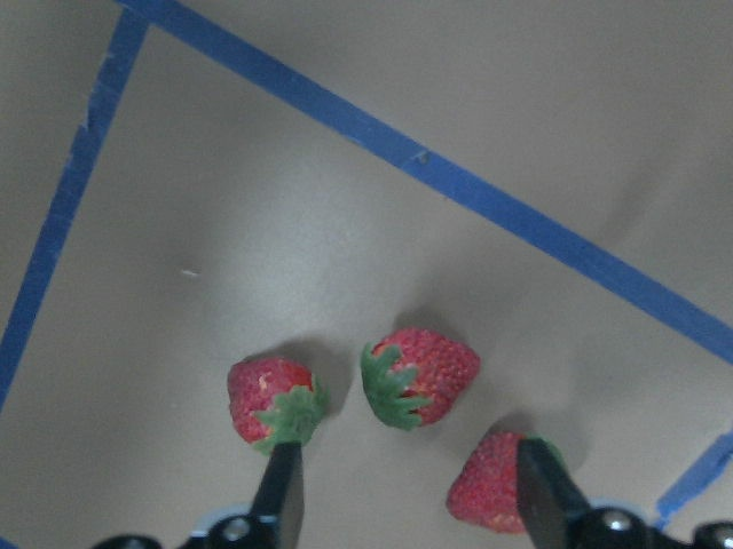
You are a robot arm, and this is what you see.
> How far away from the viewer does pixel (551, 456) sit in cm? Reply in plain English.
It's about 14.1 cm away.
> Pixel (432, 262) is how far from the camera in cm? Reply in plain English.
It's roughly 17.4 cm from the lens.
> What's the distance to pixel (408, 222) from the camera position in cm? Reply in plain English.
Close to 17.1 cm.
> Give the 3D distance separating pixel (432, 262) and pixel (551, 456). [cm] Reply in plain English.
Straight line: 6.8 cm.
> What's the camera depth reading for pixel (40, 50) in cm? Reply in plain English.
I'd estimate 17.3 cm.
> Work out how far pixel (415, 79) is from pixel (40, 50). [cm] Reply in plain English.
The distance is about 12.3 cm.
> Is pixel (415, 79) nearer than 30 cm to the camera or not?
yes
